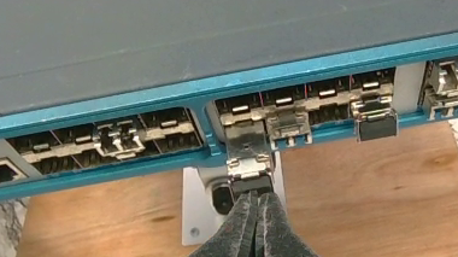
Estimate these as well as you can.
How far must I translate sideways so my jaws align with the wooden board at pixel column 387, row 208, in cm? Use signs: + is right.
10.4

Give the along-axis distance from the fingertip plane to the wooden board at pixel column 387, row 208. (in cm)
14.9

